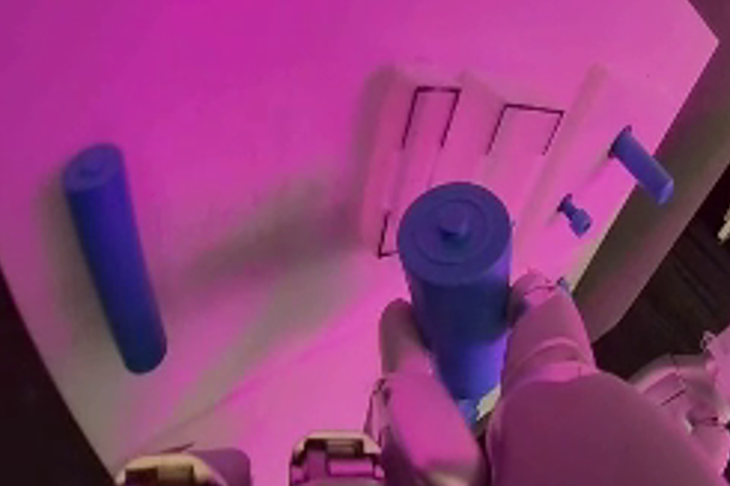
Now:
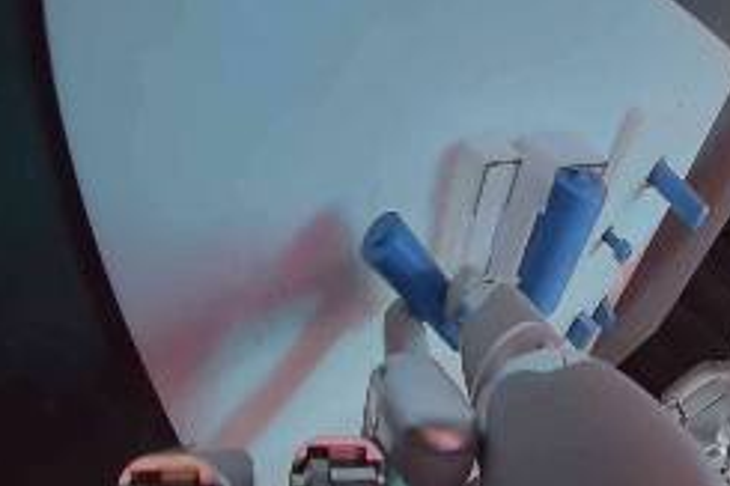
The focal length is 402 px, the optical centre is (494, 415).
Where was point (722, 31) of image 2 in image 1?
[699, 2]
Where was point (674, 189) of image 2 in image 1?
[641, 164]
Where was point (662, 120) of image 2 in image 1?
[630, 87]
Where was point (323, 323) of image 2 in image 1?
[228, 267]
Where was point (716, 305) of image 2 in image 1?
[677, 303]
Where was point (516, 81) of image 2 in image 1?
[462, 5]
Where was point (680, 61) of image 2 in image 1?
[652, 23]
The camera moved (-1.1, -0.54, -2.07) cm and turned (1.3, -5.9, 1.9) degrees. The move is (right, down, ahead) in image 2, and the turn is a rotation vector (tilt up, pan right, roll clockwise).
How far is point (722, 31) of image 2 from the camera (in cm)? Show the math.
Same point in image 1: (699, 2)
Lens distortion: too large to triangulate
Depth by eye ≈ 19.1 cm
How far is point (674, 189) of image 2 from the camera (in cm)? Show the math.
Same point in image 1: (641, 164)
Lens distortion: too large to triangulate
Depth by eye ≈ 22.8 cm
